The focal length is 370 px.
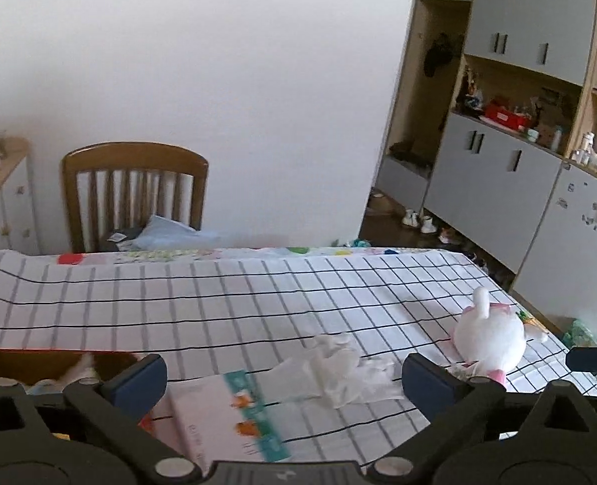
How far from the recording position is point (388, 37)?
1.23 metres

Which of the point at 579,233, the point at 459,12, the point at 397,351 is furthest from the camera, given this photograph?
the point at 459,12

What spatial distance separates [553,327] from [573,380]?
1.77 meters

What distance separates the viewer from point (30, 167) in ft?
3.08

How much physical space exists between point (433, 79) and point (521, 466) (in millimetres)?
3364

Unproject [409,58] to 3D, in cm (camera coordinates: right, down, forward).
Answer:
(96.2, -160.0, 286.3)

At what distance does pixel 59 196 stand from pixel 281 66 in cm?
84.1

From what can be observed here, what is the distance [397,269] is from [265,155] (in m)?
0.76

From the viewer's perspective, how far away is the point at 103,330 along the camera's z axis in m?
0.40

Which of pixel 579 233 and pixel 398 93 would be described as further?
pixel 398 93

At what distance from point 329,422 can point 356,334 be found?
157 mm

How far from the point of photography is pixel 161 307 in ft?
1.52

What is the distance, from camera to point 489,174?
2.24 meters

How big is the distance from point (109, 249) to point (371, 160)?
3.394ft

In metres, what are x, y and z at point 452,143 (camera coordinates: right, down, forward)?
(1.121, -0.730, 2.508)

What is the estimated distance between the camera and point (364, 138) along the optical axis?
1411 mm

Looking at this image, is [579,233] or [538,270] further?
[538,270]

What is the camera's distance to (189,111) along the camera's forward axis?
1097 mm

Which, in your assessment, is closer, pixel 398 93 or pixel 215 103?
pixel 215 103

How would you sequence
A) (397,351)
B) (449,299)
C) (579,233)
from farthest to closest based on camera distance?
1. (579,233)
2. (449,299)
3. (397,351)

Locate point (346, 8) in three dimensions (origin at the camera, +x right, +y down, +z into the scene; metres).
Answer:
(0.175, -0.821, 1.119)

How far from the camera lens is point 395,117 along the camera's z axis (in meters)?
3.11

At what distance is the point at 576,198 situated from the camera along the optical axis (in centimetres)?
167.9
